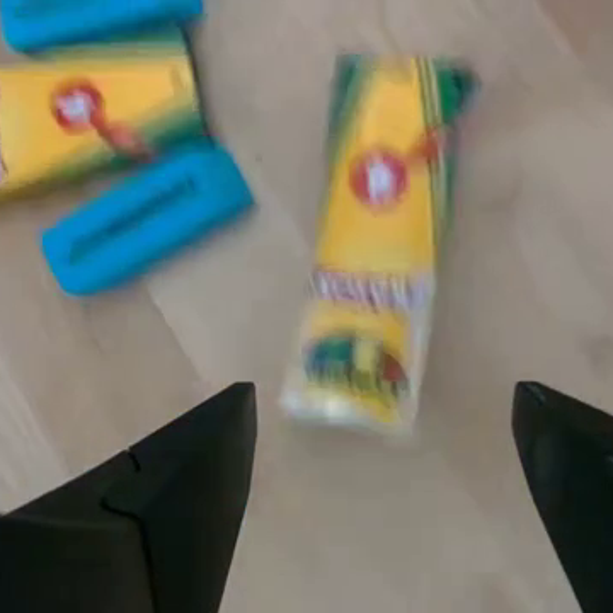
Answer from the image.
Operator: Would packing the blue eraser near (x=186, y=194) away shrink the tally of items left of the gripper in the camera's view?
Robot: Yes
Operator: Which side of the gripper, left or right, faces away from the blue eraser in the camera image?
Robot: Right
